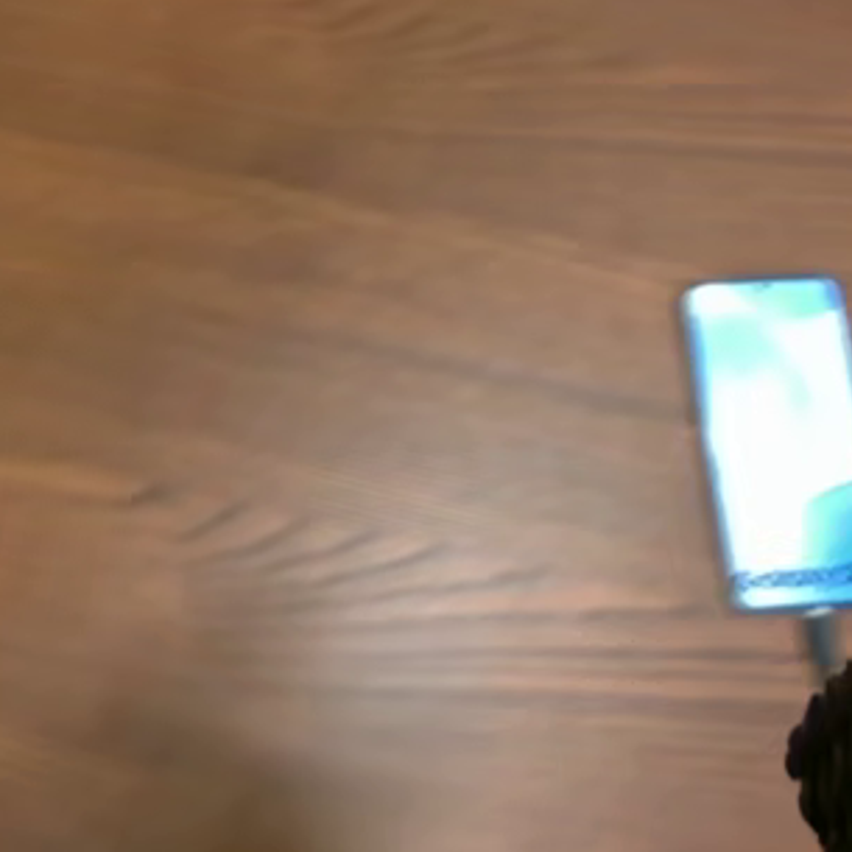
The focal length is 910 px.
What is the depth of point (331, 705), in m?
0.397
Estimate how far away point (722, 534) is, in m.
0.417
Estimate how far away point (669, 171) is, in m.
0.467
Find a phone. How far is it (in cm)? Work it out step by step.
Location: (808, 551)
Edge pixels: (762, 281), (820, 608)
Size in pixels = √((820 − 762)² + (608 − 281)²) = 332 px
True size ≈ 15.7 cm
Depth = focal length × true size ÷ size in pixels = 910 × 15.7 ÷ 332 = 43.0 cm
